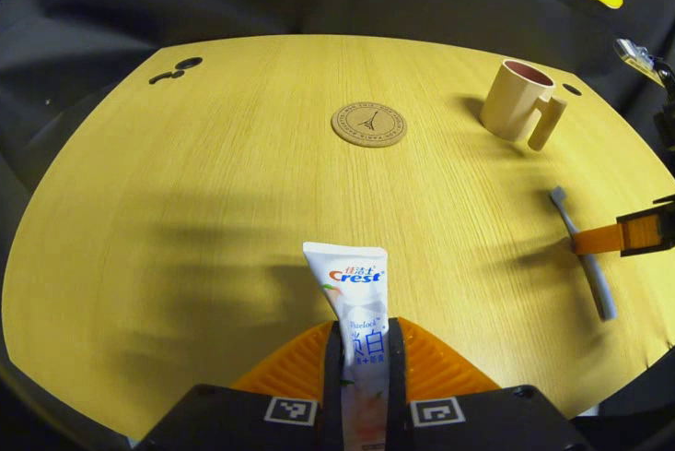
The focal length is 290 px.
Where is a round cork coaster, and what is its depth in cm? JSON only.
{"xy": [369, 124], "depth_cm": 34.2}
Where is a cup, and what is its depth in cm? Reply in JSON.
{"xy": [514, 100], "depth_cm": 31.6}
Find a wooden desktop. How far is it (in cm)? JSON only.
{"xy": [194, 224], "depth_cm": 22.9}
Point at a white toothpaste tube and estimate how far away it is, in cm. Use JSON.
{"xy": [358, 297], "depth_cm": 13.2}
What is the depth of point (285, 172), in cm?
28.2
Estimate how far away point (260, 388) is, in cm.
7.7
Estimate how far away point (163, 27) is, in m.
0.40
